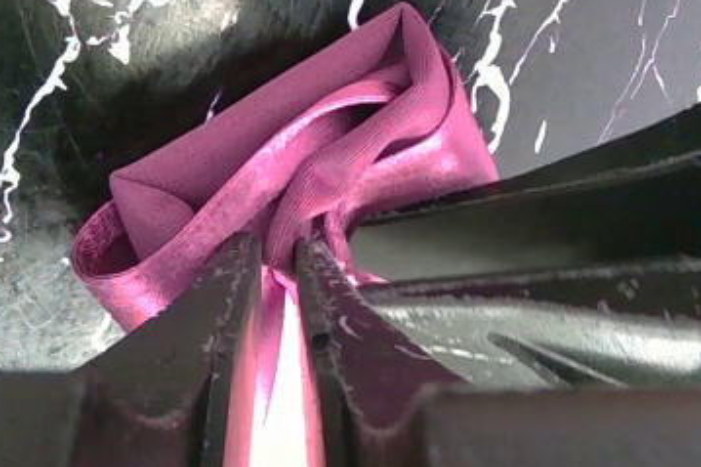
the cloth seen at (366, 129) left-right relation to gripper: right
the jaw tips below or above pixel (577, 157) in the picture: below
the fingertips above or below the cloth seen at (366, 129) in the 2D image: below
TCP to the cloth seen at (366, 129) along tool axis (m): 0.018
